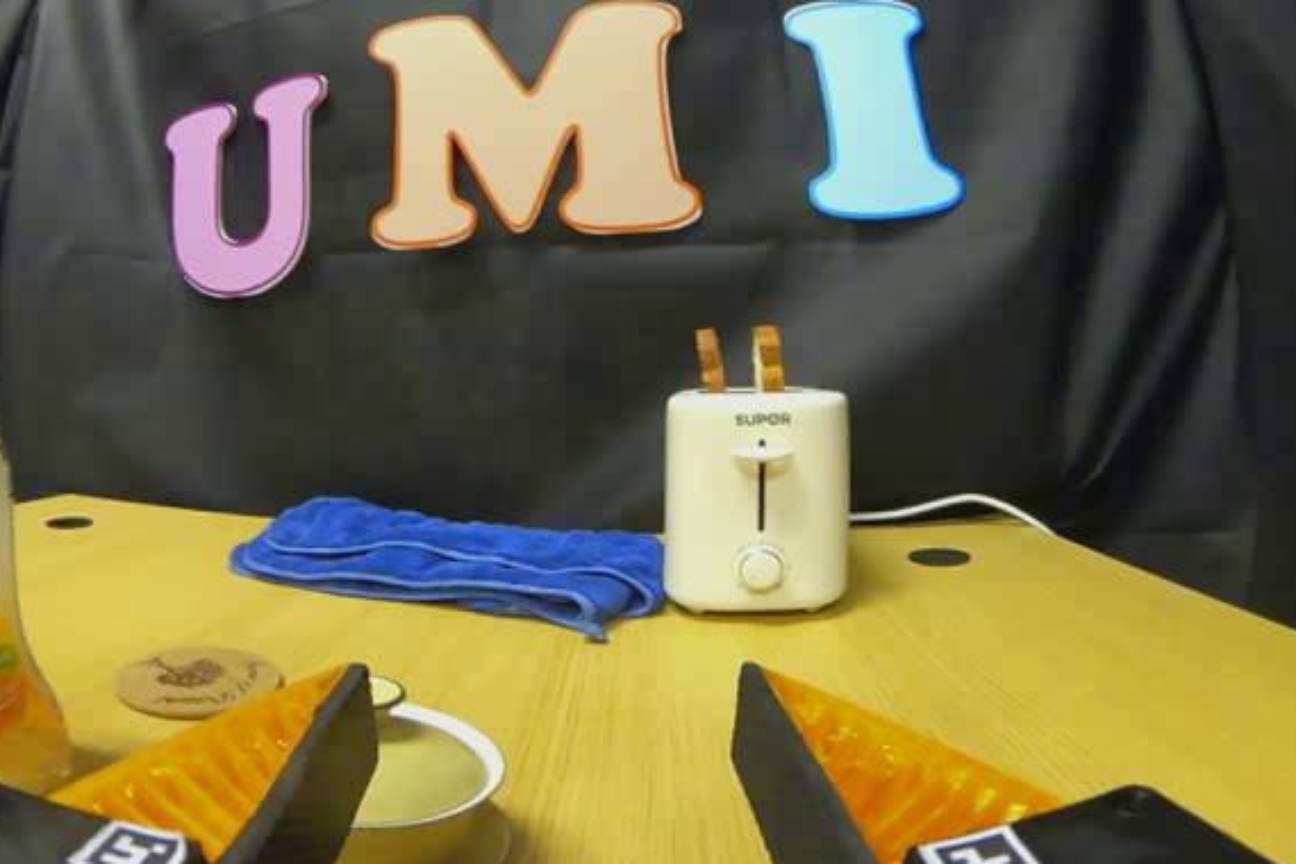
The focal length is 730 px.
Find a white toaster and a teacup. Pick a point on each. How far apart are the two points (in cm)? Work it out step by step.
White toaster: at (758, 499), depth ≈ 42.7 cm
Teacup: at (430, 783), depth ≈ 17.6 cm
Offset across the image ≈ 16.1 cm
Depth offset = 42.7 − 17.6 = 25.1 cm
Straight-line distance = √(offset across the image² + depth offset²) = √(16.1² + 25.1²) = 29.8 cm
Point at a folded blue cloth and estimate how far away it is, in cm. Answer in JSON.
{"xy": [442, 562], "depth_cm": 49.1}
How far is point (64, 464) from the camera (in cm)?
83.4
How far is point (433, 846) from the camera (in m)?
0.158
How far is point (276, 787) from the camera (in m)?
0.089
